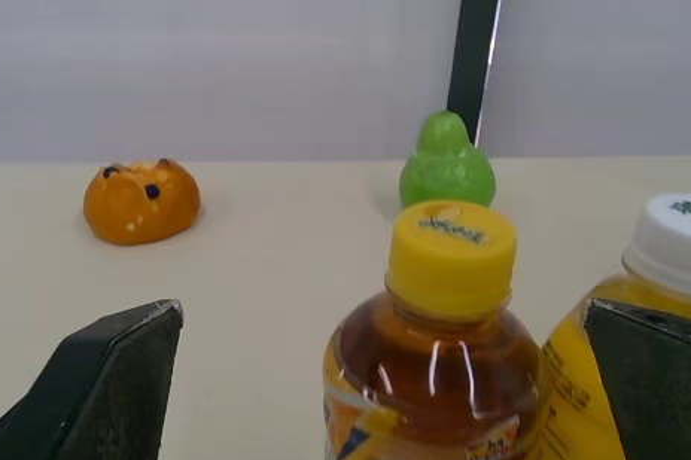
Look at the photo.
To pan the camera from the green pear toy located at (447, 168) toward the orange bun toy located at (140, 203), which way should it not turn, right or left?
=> right
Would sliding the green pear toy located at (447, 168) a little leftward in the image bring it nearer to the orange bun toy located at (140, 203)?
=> yes
